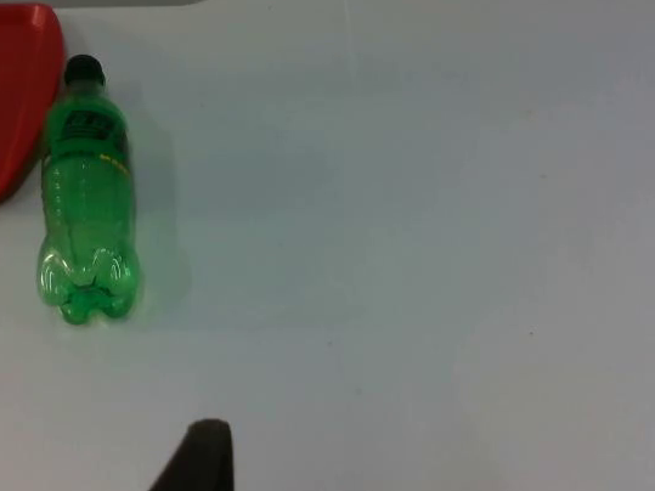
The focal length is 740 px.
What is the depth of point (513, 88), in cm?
62.3
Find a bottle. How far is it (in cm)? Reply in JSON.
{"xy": [89, 264], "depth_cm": 44.7}
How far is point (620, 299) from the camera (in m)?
0.481
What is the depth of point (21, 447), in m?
0.422
